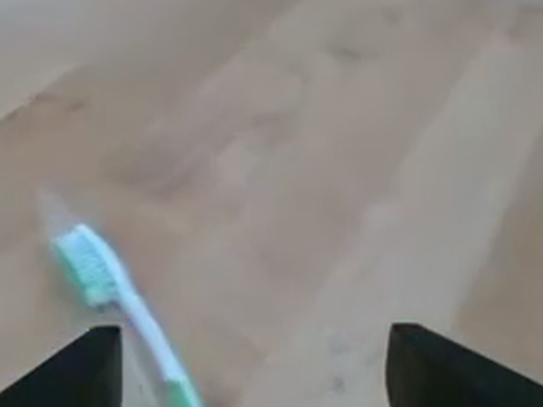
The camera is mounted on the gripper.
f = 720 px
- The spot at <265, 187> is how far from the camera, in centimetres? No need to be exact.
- Around 29 centimetres
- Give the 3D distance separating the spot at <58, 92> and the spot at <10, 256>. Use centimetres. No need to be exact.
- Around 9 centimetres
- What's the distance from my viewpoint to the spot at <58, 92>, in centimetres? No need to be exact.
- Around 30 centimetres
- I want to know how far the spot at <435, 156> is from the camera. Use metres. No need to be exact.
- Around 0.34 metres
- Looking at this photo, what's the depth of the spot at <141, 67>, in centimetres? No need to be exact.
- Around 33 centimetres
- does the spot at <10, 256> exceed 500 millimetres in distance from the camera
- Nope
